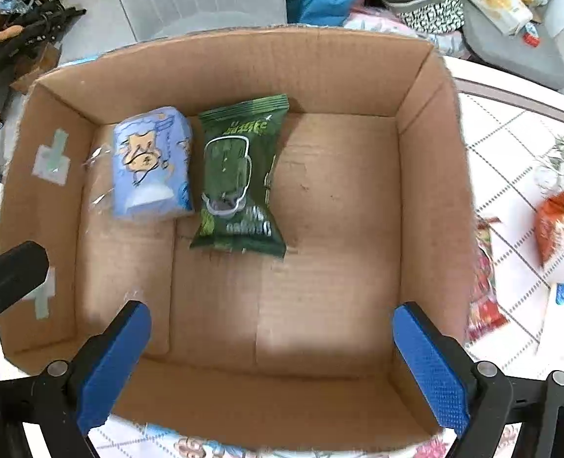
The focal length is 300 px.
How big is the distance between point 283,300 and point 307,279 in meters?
0.026

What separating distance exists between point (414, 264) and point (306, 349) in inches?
4.28

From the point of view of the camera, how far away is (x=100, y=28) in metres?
1.089

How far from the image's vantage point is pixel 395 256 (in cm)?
23.8

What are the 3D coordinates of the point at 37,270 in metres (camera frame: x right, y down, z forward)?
(-0.096, 0.018, 0.090)

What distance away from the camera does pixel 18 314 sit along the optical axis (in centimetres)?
17.7

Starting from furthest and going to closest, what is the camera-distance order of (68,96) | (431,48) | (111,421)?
(111,421) → (68,96) → (431,48)

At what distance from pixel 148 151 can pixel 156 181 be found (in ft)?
0.100

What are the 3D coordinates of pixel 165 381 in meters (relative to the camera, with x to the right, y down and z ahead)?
(-0.088, 0.119, 0.201)

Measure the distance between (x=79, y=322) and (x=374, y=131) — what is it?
0.340 m

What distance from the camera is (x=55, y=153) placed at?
0.219 meters

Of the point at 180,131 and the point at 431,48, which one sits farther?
the point at 180,131

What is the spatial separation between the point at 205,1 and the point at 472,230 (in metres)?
0.689

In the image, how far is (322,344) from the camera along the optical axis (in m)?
0.234

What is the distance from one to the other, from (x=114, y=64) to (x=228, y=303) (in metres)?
0.211

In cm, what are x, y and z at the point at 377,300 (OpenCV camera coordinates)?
(7.8, 5.9, 23.5)

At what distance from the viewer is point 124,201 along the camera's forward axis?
0.746 feet

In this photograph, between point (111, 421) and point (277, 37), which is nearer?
point (277, 37)

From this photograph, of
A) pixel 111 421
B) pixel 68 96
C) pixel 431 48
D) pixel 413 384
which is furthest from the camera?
pixel 111 421

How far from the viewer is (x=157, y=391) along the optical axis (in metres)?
0.181

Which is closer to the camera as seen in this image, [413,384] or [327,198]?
[413,384]

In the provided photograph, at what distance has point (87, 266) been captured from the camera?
0.836ft

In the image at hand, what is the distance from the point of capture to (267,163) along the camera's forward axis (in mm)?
220
